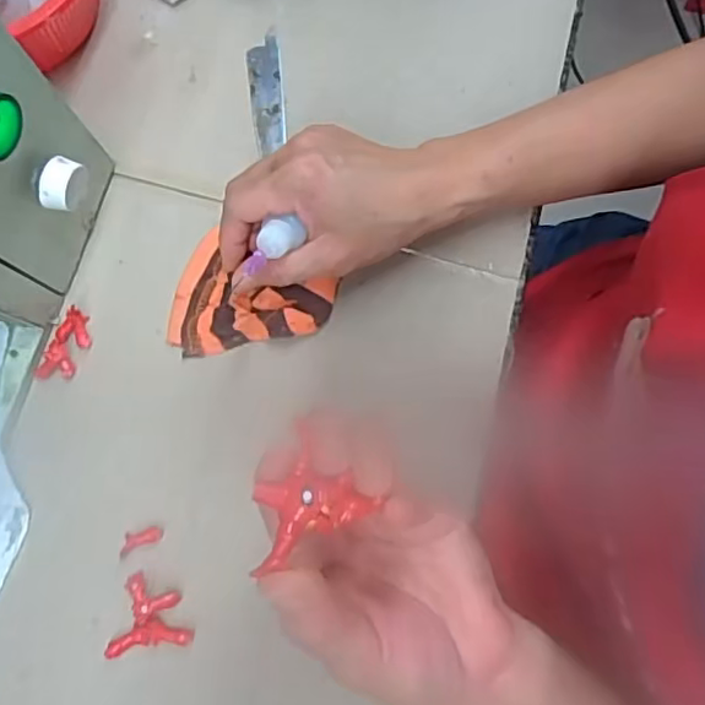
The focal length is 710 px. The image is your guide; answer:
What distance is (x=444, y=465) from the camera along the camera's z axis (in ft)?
1.292

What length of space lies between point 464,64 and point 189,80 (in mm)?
178

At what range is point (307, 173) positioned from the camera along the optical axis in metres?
0.333

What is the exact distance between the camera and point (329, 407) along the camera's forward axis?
396 mm

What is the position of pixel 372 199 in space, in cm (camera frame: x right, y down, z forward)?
(0.8, -7.9, 34.2)

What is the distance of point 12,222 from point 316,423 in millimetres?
187

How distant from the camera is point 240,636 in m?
0.378

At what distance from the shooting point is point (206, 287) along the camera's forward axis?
0.391 meters

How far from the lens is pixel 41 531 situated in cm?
37.8

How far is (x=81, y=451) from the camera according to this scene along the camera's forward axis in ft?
1.268

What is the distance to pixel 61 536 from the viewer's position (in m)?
0.380

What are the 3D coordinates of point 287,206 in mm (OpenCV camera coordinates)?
(-34, -75, 342)

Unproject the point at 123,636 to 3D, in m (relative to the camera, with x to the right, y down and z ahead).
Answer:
(-0.114, 0.132, 0.369)

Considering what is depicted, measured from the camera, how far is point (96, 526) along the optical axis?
38.2 cm
